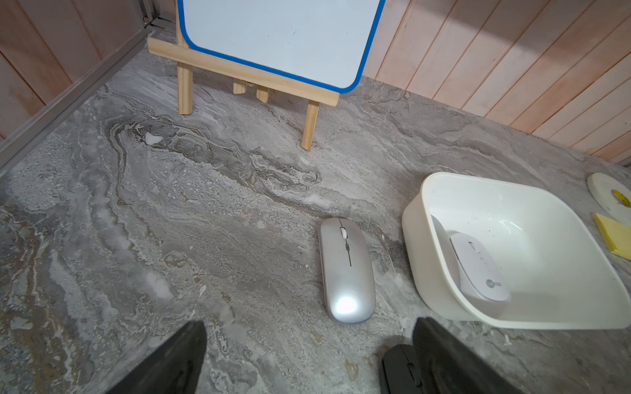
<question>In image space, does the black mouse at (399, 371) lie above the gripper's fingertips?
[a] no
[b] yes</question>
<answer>[a]</answer>
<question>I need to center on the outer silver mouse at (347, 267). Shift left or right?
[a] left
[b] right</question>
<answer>[b]</answer>
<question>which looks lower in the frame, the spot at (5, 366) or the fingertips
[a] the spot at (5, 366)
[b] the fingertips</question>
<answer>[a]</answer>
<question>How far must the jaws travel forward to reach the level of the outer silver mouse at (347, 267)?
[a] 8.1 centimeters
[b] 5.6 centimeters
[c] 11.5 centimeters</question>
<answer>[c]</answer>
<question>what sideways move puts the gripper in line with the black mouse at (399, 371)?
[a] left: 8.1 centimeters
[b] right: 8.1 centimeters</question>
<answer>[b]</answer>
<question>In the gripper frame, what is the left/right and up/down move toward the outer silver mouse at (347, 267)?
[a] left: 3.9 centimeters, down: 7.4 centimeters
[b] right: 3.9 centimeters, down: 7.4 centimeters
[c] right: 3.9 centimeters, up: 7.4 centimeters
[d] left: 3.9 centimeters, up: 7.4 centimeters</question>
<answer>[b]</answer>
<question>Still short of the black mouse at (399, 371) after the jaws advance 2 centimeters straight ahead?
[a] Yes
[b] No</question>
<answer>[a]</answer>
